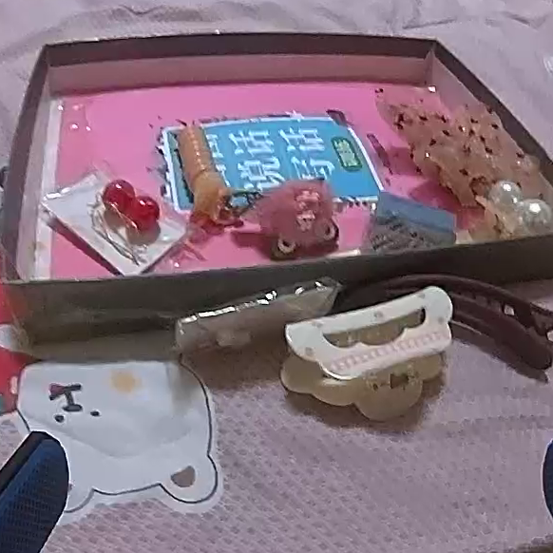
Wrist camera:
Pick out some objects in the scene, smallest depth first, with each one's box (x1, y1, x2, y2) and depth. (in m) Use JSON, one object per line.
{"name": "cream hair claw clip", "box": [281, 286, 453, 421], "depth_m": 0.226}
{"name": "clear plastic packet", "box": [175, 279, 342, 353], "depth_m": 0.227}
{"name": "clear plastic packet", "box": [41, 168, 188, 275], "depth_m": 0.282}

